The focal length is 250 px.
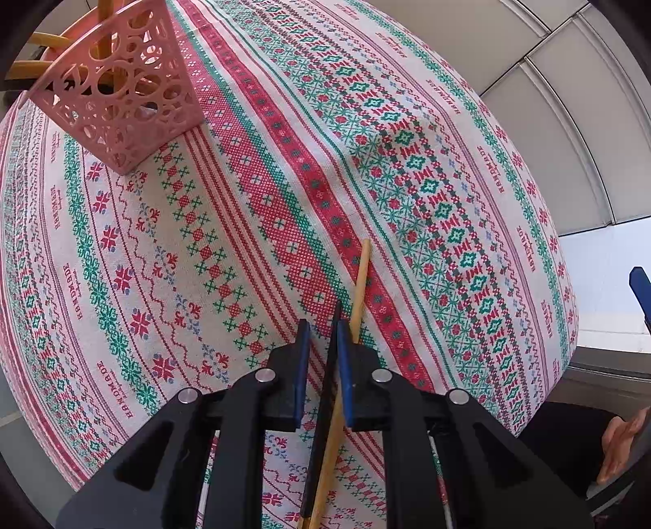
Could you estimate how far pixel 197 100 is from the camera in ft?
0.353

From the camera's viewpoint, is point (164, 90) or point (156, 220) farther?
point (156, 220)

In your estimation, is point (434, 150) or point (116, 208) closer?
point (116, 208)

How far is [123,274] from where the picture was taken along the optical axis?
0.386 feet

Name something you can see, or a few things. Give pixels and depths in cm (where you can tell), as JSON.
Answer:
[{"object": "pink holder", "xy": [118, 102]}, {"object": "tablecloth", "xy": [407, 171], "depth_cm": 15.2}]

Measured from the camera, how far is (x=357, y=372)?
8.4 centimetres

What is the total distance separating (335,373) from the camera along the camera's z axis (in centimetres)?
12.9

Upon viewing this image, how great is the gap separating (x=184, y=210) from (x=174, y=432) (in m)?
0.119

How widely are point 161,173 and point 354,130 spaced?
0.128 meters

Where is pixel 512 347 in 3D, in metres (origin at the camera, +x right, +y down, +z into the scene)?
(0.154, 0.067, 0.157)

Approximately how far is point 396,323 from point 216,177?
0.451ft

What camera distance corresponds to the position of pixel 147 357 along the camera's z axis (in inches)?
4.58

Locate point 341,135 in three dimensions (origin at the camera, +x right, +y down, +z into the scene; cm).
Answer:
(1.0, -8.4, 14.5)

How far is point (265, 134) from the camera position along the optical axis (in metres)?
0.138

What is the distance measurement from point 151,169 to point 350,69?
0.534ft

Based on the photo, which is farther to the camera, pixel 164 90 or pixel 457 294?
pixel 457 294

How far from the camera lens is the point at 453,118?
163 millimetres

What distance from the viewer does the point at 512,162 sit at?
172 millimetres
